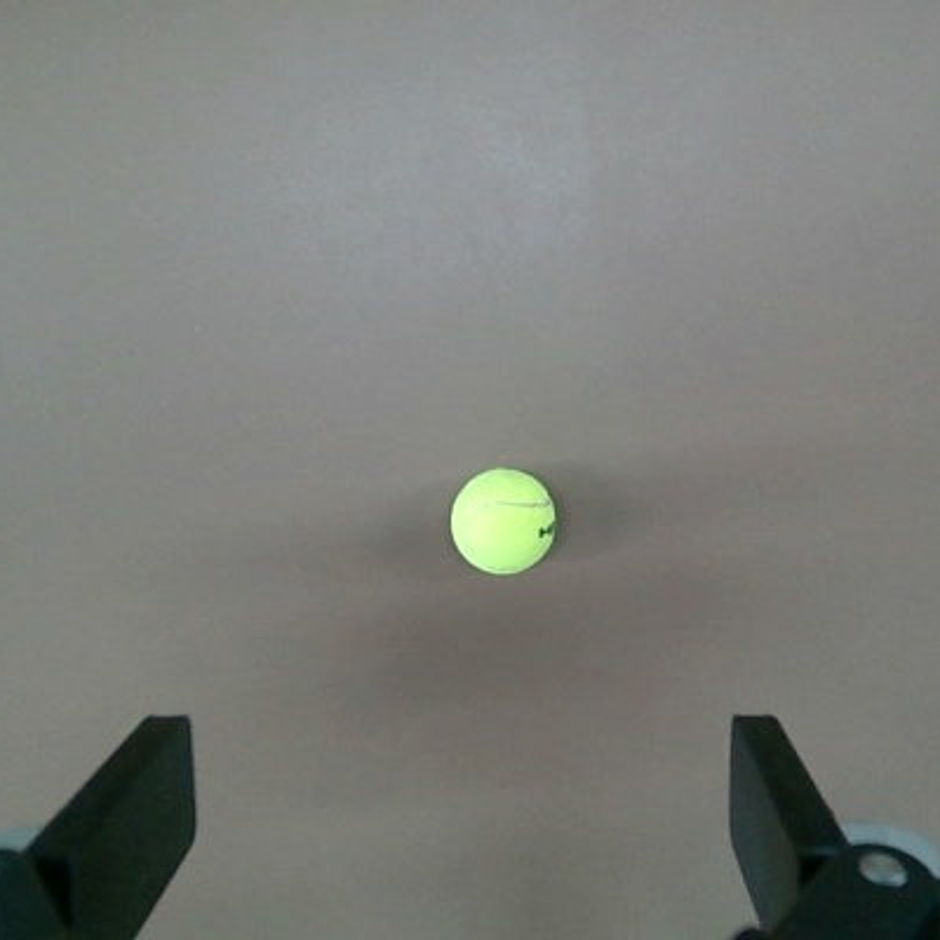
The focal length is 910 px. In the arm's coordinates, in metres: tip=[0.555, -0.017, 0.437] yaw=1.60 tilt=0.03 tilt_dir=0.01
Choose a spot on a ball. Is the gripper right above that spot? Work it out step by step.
Ball: pixel (501, 511)
Spot straight below the gripper: (507, 399)
Offset right in the picture ≈ -0.004 m
Offset up in the picture ≈ -0.060 m
Picture right, in the arm's axes = (cos(yaw), sin(yaw)) = (cos(1.60), sin(1.60)) = (-0.029, 1.000)
Picture up, in the arm's axes = (-sin(yaw), cos(yaw)) = (-1.000, -0.029)
Move = offset right × picture right + offset up × picture up = -0.004 × (-0.029, 1.000) + (-0.060) × (-1.000, -0.029) = (0.060, -0.002) m
Goal = tip + move = (0.555, -0.017) + (0.060, -0.002) = (0.615, -0.019) m
Length of the move = √(0.060² + (-0.002)²) = 0.060 m
Lined up (within 0.02 m)? 0.060 ≥ 0.02, so no
